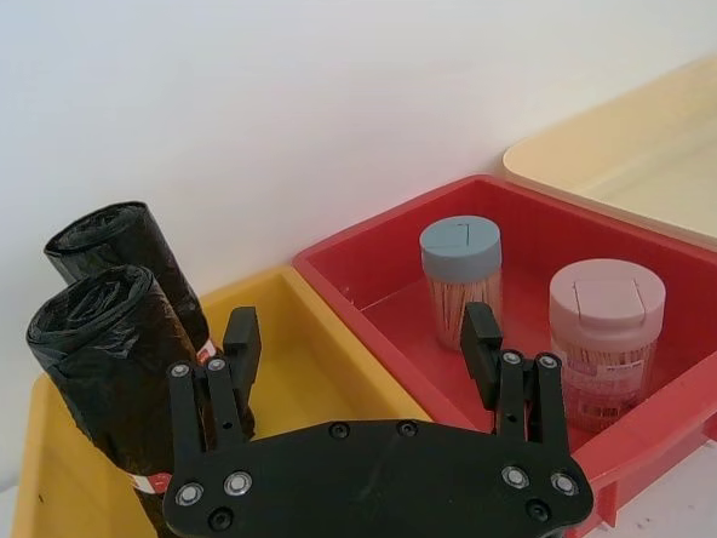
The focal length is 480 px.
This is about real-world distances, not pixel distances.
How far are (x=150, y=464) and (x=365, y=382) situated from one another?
0.370 ft

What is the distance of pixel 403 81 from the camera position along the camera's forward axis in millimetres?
367

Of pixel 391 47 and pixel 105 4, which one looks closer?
pixel 105 4

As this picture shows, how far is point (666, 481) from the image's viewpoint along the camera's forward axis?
244mm

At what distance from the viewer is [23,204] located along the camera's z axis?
262mm

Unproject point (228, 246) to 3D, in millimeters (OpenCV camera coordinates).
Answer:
(-91, -16, 332)

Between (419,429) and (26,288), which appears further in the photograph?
(26,288)

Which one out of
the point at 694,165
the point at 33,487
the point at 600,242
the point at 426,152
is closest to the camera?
the point at 33,487

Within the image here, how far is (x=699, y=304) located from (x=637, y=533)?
0.442 ft

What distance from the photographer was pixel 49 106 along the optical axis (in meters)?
0.25

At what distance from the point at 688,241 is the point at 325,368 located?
0.24 meters

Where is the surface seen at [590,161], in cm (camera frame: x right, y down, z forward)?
(24.1, -11.1, 49.9)

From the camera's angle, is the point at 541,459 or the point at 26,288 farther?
the point at 26,288

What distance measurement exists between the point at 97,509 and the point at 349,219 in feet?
0.85

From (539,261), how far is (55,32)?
0.35 metres

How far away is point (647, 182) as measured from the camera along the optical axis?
0.53 metres

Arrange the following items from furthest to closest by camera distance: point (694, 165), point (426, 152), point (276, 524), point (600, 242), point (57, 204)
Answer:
point (694, 165) > point (426, 152) > point (600, 242) > point (57, 204) > point (276, 524)

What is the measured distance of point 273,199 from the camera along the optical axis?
34.0 centimetres

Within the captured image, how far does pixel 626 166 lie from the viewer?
530 mm

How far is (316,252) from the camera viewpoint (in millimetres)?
364

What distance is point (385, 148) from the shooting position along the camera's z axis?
1.241ft

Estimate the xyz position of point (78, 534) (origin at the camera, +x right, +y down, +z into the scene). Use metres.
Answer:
(-0.149, 0.141, 0.245)

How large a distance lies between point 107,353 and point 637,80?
0.56 meters
